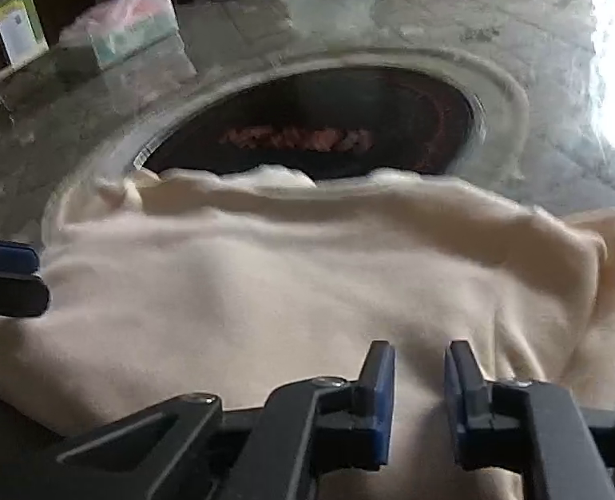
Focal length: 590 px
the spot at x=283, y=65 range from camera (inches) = 19.4
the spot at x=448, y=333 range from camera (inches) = 6.6
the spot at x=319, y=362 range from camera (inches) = 6.8
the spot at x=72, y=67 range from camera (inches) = 25.8
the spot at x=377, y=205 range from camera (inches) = 9.6
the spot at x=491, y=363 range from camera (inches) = 6.1
